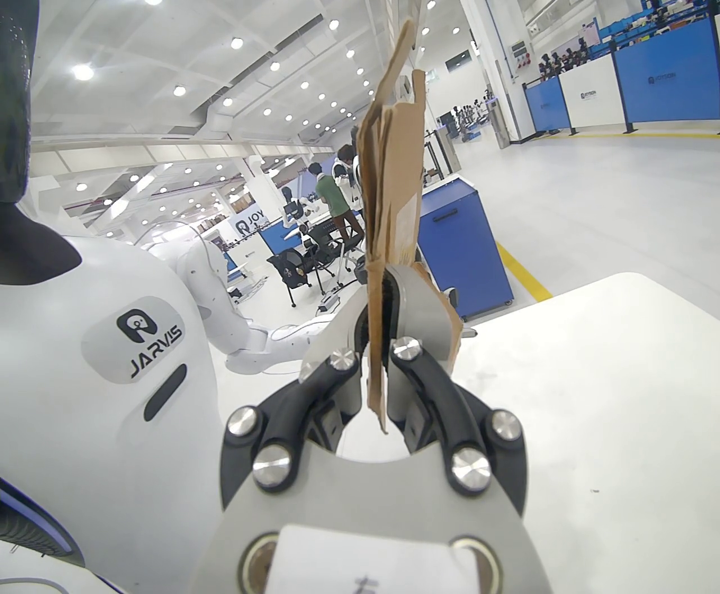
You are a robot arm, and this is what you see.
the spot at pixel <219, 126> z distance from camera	5987 millimetres
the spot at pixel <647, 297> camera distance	630 millimetres
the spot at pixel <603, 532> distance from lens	338 millimetres
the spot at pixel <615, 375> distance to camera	519 millimetres
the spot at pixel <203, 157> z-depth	5986 millimetres
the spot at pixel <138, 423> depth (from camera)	225 millimetres
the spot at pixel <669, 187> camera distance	2127 millimetres
